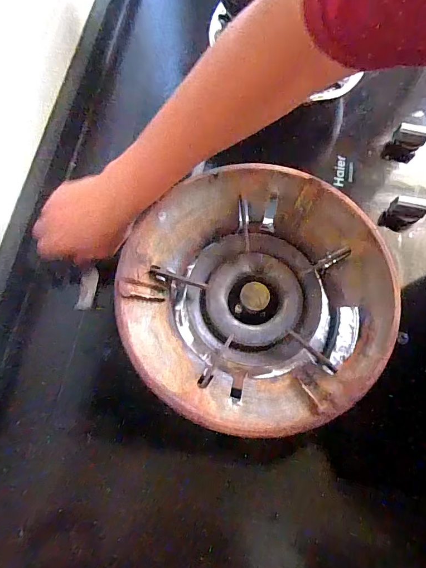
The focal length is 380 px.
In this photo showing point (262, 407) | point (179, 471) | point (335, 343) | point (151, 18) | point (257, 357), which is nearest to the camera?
point (262, 407)

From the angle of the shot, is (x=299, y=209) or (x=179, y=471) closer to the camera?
(x=299, y=209)

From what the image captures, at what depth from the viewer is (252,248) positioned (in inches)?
15.85

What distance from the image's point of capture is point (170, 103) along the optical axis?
0.318 metres

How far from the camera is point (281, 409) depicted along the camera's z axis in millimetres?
315

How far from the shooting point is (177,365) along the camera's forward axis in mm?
333

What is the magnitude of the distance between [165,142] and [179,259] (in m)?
0.109

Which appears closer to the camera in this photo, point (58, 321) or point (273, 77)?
point (273, 77)

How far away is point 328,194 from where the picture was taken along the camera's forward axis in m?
0.372

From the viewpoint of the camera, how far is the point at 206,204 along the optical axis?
38.5 cm

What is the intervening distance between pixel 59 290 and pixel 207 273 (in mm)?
178

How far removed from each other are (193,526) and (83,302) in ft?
0.920

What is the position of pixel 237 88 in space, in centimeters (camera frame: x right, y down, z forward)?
(1.9, -15.2, 29.6)

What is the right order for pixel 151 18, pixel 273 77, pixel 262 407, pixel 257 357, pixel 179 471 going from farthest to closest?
pixel 151 18 > pixel 179 471 > pixel 257 357 > pixel 262 407 > pixel 273 77

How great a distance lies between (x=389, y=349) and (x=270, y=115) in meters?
0.218

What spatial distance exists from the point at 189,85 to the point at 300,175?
0.137 m

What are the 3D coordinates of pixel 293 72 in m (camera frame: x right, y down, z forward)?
(0.058, -0.152, 0.274)

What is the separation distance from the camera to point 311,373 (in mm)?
339

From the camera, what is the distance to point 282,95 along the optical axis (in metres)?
0.289

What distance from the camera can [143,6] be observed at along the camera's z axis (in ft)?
2.387

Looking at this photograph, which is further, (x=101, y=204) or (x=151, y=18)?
(x=151, y=18)

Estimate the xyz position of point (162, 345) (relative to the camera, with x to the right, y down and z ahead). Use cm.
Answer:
(-4.5, 5.5, 34.0)

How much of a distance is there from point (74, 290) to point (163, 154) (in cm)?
20.1
